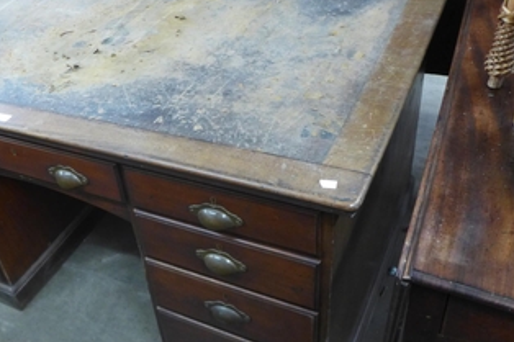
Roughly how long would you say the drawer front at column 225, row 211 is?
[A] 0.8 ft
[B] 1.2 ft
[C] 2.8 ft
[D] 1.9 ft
B
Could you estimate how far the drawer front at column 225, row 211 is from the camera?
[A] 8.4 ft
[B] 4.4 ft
B
